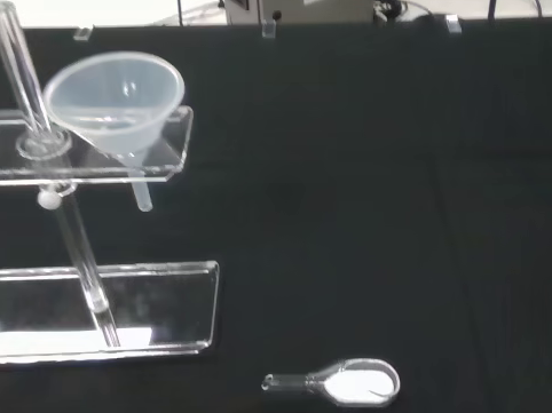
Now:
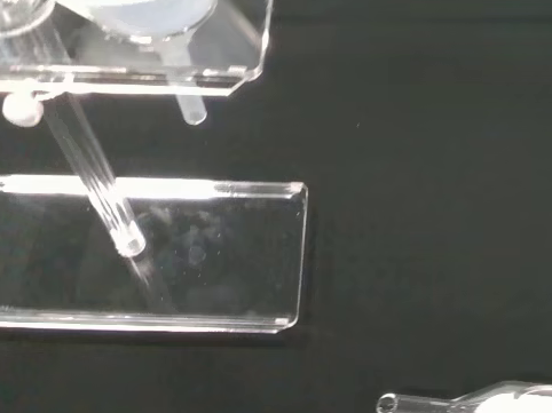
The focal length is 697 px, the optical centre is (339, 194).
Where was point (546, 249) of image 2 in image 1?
[373, 291]
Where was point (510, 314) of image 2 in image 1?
[349, 329]
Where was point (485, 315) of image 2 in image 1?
[333, 331]
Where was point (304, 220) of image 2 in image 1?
[216, 283]
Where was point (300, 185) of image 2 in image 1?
[214, 263]
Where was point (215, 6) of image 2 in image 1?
[158, 139]
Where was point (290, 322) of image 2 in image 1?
[206, 343]
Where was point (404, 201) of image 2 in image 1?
[283, 269]
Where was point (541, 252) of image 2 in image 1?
[370, 292]
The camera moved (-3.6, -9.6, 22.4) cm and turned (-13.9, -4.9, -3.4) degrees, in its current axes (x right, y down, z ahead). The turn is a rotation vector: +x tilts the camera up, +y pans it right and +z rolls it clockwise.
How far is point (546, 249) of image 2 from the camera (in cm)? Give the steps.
Same point in image 1: (373, 291)
Lens distortion: small
Corrected for the turn = (373, 291) rotated by (13.9, 4.9, 3.4) degrees = (432, 125)
Shift in y = 125 - 249 = -124 px
Pixels from centre = 125 - 194 = -69 px
Depth = (focal length · move down - pixels from centre · move ahead) / shift = (697 · (-9.6) - (-69) · 22.4) / (-124) = (-6691.2 - (-1545.6)) / (-124) = -5145.6 / (-124) = 41.5 cm
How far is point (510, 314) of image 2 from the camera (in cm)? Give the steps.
Same point in image 1: (349, 329)
Lens distortion: small
Corrected for the turn = (349, 329) rotated by (13.9, 4.9, 3.4) degrees = (405, 161)
Shift in y = 161 - 314 = -153 px
Pixels from centre = 161 - 194 = -33 px
Depth = (focal length · move down - pixels from centre · move ahead) / shift = (697 · (-9.6) - (-33) · 22.4) / (-153) = (-6691.2 - (-739.2)) / (-153) = -5952 / (-153) = 38.9 cm
